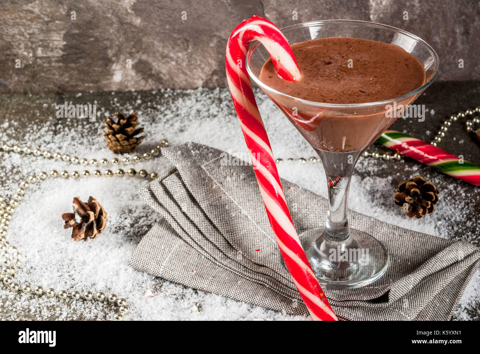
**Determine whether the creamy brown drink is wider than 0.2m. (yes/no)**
No

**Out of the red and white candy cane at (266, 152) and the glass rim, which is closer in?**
The glass rim sits closer.

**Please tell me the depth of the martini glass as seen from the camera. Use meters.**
It's about 0.412m away.

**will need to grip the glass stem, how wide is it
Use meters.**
Around 0.012m, I'd say.

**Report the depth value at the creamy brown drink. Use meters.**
About 0.387m from the camera.

